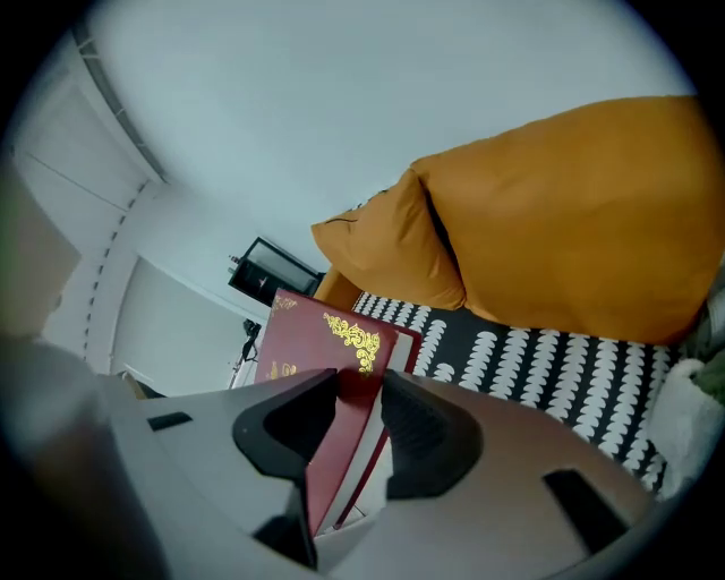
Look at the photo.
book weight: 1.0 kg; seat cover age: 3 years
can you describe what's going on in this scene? a gripper with black fingers is holding a dark red book with gold decorations on its cover. behind it there's a seat with a black and white patterned cover and orange cushions, set against a pale wall. the view is tilted and has dark, rounded corners.
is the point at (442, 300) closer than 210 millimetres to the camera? no
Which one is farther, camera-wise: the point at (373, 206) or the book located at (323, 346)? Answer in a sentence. Between the point at (373, 206) and the book located at (323, 346), the more distant from the lens is the point at (373, 206).
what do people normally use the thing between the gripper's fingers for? it's a book, so it's normally used for reading.
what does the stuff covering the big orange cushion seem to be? smooth fabric or maybe leather
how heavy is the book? the book weighs 1.0 kg.
